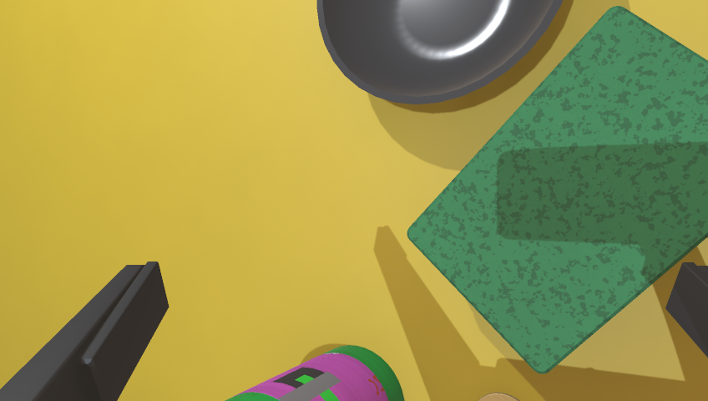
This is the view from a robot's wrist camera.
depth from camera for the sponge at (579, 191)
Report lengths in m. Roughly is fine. 0.14 m
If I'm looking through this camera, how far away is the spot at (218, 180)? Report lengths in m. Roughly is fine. 0.26 m
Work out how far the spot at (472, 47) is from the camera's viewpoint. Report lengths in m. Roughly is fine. 0.19 m
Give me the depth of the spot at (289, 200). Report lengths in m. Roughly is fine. 0.24 m
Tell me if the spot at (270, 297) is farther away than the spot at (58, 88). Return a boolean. false
